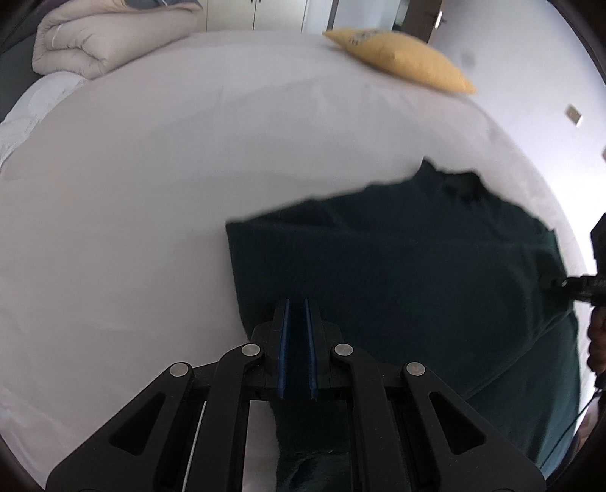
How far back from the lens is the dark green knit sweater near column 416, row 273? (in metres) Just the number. 0.145
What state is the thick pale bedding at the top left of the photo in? Folded up
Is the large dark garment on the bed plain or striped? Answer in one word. Plain
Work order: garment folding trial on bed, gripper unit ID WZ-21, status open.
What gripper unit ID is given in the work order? The gripper unit ID is WZ-21.
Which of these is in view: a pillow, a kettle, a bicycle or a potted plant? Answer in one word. Pillow
